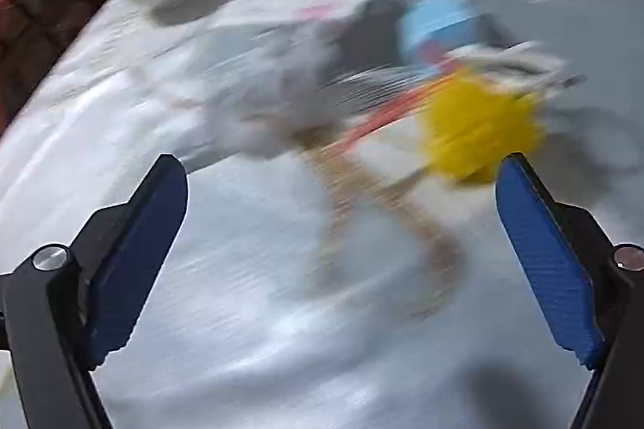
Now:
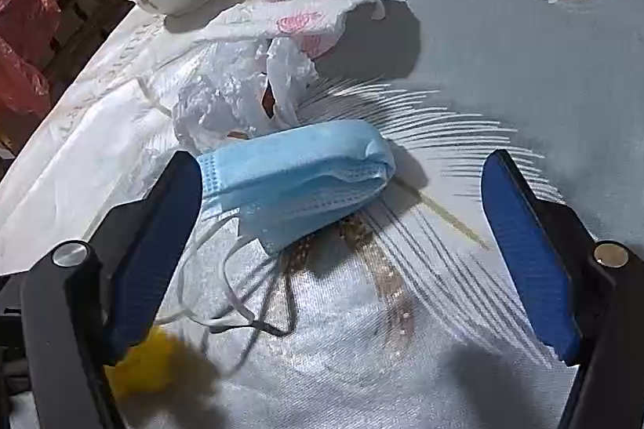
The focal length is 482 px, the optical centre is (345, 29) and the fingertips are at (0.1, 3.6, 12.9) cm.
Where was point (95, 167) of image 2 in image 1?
[91, 154]
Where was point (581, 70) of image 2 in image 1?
[568, 60]
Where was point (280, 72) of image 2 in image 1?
[303, 58]
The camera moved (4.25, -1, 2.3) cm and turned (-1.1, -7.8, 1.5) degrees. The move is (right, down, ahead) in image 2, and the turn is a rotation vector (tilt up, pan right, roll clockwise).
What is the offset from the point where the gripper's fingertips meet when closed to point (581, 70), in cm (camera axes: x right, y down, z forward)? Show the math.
Same point in image 1: (568, 60)
Lens distortion: noticeable, but triangulation still works here
Corrected for the turn = (568, 60) rotated by (1.1, 7.8, -1.5) degrees = (654, 46)
Parallax in x = 654 - 581 = 73 px
Pixels from centre = 654 - 345 = 309 px
Depth = (focal length · move right - pixels from centre · move ahead) / parallax = (482 · 4.25 - 309 · 2.3) / 73 = (2048.5 - 710.7) / 73 = 1337.8 / 73 = 18.3 cm
Right of the camera ≈ 9.8 cm
Down from the camera ≈ 1.7 cm
From the fingertips = (right, down, depth) - fingertips = (9.8, 1.7, 18.3) - (0.1, 3.6, 12.9) = (9.7, -1.9, 5.4) cm
Between the fingers? no
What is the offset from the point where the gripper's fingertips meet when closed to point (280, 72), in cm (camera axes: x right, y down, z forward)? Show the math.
Same point in image 1: (303, 58)
Lens distortion: small
Corrected for the turn = (303, 58) rotated by (1.1, 7.8, -1.5) degrees = (369, 49)
Parallax in x = 369 - 280 = 89 px
Pixels from centre = 369 - 345 = 24 px
Depth = (focal length · move right - pixels from centre · move ahead) / parallax = (482 · 4.25 - 24 · 2.3) / 89 = (2048.5 - 55.2) / 89 = 1993.3 / 89 = 22.4 cm
Right of the camera = (x - centre x) · depth / focal length = (280 - 345) · 22.4 / 482 = -3.0 cm
Down from the camera = (y - centre y) · depth / focal length = (72 - 29) · 22.4 / 482 = 2.0 cm
From the fingertips = (right, down, depth) - fingertips = (-3.0, 2.0, 22.4) - (0.1, 3.6, 12.9) = (-3.1, -1.6, 9.5) cm
Between the fingers? no
